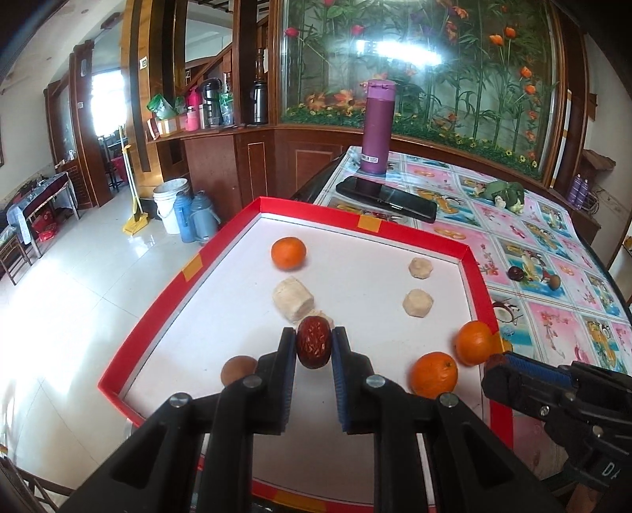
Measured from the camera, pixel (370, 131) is 17.4 in away.
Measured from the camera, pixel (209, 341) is 6.3 in away.
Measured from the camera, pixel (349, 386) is 3.0 in away.
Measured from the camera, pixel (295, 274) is 8.6 in away.
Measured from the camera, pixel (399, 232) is 10.1 in away.
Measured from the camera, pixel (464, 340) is 5.9 in away.
